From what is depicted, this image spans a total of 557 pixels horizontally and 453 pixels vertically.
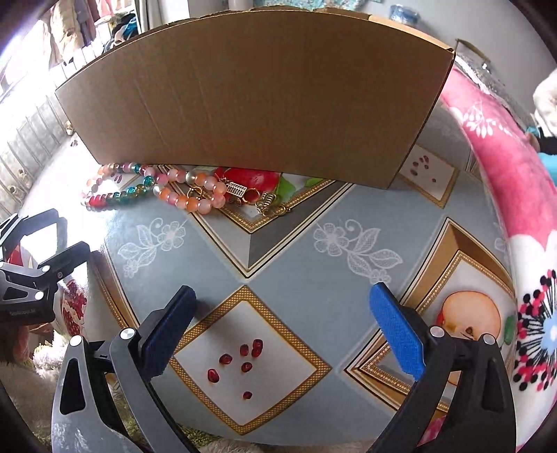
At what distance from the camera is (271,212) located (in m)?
0.149

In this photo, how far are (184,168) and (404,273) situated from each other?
0.612ft

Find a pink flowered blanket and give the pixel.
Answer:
[516,195]

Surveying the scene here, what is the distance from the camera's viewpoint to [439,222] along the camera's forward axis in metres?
0.143

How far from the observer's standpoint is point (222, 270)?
0.425ft

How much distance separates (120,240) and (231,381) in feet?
0.450

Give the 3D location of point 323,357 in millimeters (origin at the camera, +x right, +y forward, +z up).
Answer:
(22, 104, -72)

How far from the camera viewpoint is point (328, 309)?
0.384 ft

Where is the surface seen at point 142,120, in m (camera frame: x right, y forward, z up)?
(-0.101, 0.113, 0.077)

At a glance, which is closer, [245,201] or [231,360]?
[231,360]

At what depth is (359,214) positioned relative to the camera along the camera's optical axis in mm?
147

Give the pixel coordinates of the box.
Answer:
(258, 94)

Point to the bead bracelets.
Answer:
(146,189)

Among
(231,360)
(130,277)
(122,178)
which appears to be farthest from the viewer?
(122,178)

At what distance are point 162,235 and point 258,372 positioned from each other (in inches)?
4.57

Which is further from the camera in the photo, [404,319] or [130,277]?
[130,277]

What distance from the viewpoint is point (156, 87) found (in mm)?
92

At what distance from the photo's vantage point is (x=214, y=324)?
113 mm

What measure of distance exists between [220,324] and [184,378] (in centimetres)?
4.4

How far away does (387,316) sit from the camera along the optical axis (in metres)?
0.094
